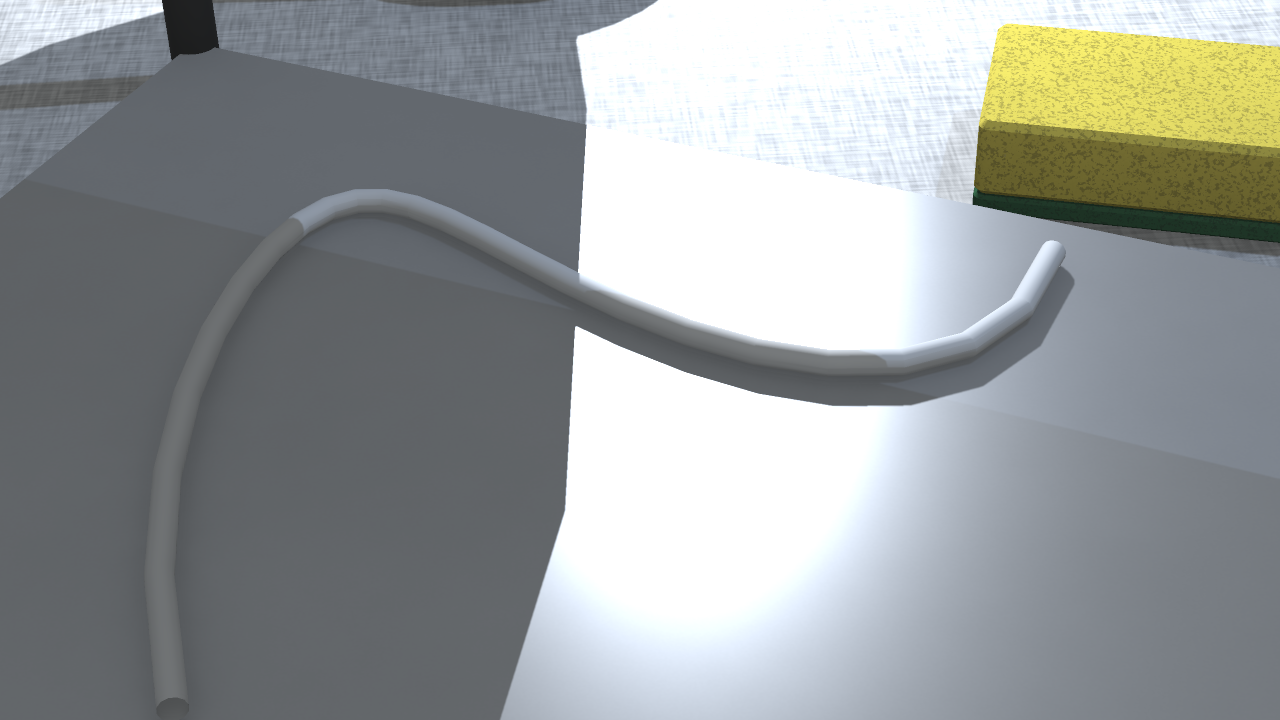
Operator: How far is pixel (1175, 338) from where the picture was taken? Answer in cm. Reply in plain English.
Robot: The camera is 57 centimetres from pixel (1175, 338).
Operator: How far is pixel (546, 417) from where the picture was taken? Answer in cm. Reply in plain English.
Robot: The camera is 55 centimetres from pixel (546, 417).
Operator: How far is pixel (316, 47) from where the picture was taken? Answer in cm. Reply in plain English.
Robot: The camera is 74 centimetres from pixel (316, 47).
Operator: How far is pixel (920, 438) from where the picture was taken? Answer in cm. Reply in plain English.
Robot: The camera is 54 centimetres from pixel (920, 438).
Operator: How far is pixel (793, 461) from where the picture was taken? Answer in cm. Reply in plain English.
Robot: The camera is 53 centimetres from pixel (793, 461).
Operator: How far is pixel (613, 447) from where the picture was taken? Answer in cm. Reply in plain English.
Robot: The camera is 54 centimetres from pixel (613, 447).
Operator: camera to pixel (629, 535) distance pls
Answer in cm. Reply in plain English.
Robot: It's about 51 centimetres away.
